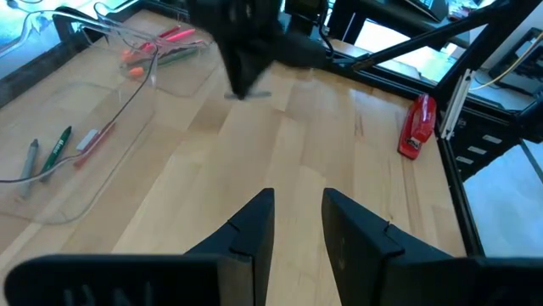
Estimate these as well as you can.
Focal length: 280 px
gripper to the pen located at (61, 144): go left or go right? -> left
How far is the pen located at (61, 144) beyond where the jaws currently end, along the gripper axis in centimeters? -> 25.5 cm
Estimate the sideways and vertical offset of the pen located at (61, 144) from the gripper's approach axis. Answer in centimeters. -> left: 29.9 cm, down: 5.5 cm
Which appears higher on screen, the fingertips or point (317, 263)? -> the fingertips
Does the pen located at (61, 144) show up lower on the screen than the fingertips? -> no
